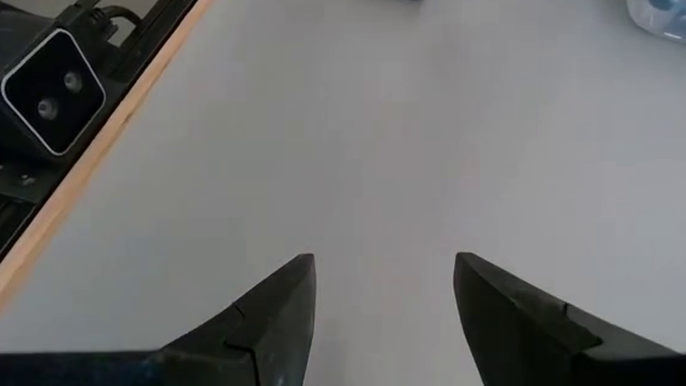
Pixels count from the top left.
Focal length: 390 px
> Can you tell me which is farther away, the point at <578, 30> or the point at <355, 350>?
the point at <578, 30>
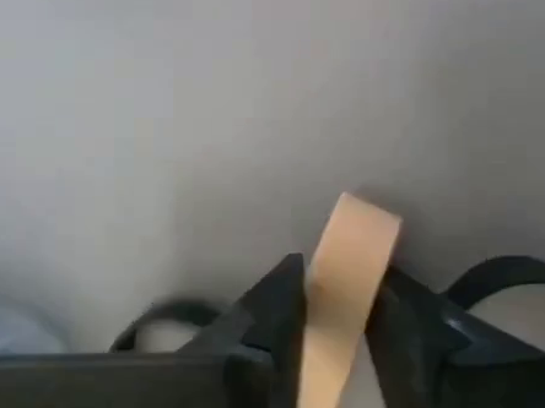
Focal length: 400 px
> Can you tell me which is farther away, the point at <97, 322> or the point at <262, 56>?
the point at <97, 322>
